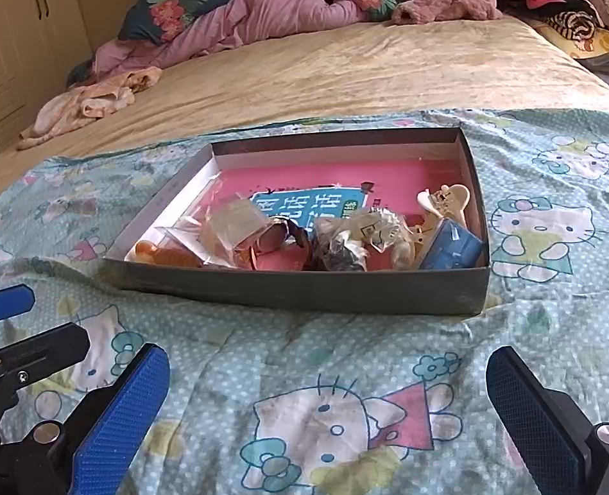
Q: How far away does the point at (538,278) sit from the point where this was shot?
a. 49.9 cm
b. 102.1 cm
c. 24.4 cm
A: c
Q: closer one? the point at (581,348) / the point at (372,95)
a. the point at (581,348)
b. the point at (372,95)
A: a
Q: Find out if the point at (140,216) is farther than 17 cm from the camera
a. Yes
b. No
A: a
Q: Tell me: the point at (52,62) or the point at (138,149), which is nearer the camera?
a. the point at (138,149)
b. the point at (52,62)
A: a
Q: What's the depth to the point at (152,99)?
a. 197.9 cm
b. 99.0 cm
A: b
